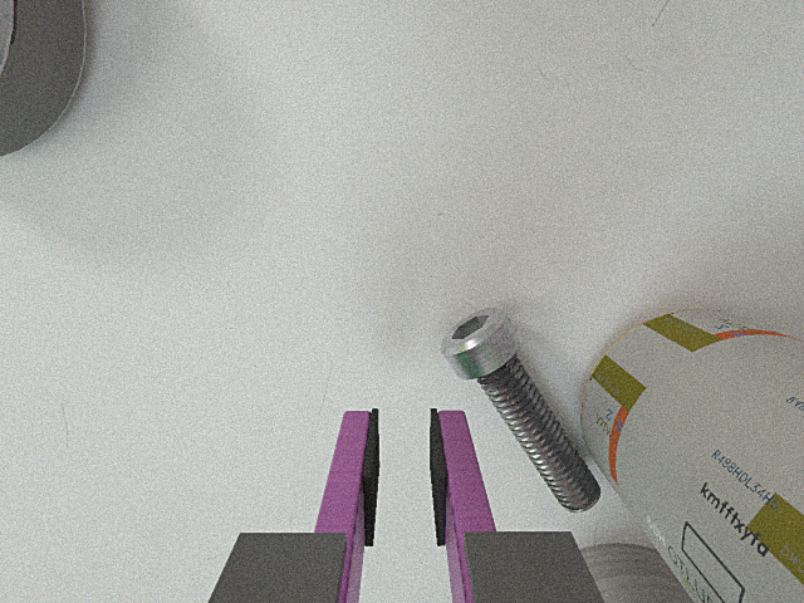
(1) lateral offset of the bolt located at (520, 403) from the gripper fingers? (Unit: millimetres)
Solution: For the bolt located at (520, 403): 38 mm right.
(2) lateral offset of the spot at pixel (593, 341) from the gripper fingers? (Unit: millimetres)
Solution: For the spot at pixel (593, 341): 68 mm right.
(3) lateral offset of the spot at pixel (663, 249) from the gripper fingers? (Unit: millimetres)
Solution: For the spot at pixel (663, 249): 88 mm right.
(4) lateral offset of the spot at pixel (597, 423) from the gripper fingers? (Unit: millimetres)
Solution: For the spot at pixel (597, 423): 64 mm right.
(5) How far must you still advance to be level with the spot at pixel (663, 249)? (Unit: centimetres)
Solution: Around 4.5 cm forward.
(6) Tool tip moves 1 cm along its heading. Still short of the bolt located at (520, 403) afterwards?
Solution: Yes
